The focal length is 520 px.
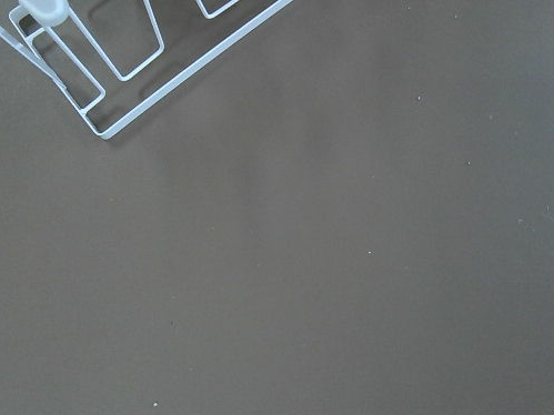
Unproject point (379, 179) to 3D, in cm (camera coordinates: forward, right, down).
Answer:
(41.2, 8.2, -2.3)

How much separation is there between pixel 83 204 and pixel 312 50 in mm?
224

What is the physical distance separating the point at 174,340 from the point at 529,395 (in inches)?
10.75

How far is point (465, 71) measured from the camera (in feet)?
1.38

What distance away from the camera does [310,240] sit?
40.8cm

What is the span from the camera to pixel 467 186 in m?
0.41

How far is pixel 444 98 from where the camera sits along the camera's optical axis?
419mm

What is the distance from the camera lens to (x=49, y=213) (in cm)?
41.2

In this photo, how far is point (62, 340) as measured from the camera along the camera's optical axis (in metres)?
0.40

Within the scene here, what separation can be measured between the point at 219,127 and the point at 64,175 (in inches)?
5.11

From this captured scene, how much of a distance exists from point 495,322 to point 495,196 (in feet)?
0.32

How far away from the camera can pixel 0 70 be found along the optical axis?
1.392 feet

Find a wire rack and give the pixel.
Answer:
(133, 29)

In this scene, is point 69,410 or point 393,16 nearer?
point 69,410

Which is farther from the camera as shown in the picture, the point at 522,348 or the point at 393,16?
the point at 393,16

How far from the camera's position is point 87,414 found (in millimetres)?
396

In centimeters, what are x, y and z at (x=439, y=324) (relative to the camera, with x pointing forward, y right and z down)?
(40.0, 12.5, 9.0)
